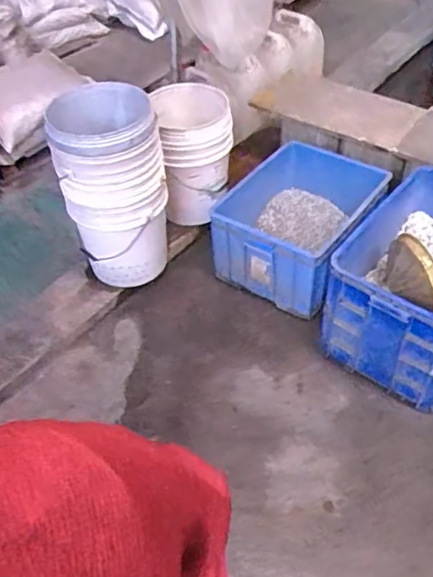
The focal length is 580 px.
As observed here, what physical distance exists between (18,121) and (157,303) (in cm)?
115.1

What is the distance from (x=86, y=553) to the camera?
0.181 meters

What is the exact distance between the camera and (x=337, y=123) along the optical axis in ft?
7.364

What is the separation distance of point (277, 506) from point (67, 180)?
106.2cm

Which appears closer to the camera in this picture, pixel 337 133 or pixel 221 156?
pixel 221 156

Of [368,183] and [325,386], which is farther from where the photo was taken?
[368,183]

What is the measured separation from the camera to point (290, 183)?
215.1 centimetres

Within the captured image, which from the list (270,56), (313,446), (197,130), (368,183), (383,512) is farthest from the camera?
(270,56)

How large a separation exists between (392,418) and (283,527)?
437 mm

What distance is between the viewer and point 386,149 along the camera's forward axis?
2129 millimetres

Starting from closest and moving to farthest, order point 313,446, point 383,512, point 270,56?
point 383,512
point 313,446
point 270,56

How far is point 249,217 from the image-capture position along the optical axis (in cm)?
214.1

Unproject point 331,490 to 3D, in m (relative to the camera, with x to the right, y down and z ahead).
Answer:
(0.300, 0.525, 1.501)

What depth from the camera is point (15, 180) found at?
2.576 metres

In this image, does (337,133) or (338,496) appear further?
(337,133)

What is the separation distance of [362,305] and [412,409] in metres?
0.353

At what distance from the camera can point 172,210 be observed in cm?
209.3

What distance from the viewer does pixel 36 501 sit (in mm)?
173

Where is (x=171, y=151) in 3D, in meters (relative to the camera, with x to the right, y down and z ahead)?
(-0.148, -0.449, 1.920)

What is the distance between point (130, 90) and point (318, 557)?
1330mm

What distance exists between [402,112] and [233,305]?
954 mm

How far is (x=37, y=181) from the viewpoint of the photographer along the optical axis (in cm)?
262.7

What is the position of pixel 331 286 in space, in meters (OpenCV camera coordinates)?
(0.351, -0.007, 1.771)
